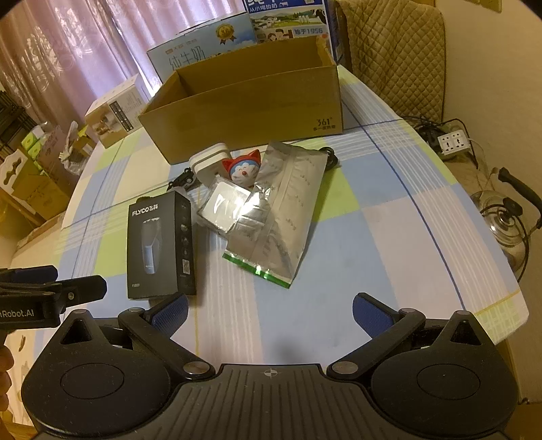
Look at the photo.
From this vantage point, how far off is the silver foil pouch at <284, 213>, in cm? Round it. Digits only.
28
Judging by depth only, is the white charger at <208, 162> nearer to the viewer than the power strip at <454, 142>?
Yes.
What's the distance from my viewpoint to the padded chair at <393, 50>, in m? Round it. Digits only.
0.58
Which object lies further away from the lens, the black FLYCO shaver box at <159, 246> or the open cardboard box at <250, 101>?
open cardboard box
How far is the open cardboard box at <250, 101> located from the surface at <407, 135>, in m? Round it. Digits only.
0.27
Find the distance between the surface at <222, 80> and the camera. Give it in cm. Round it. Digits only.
50
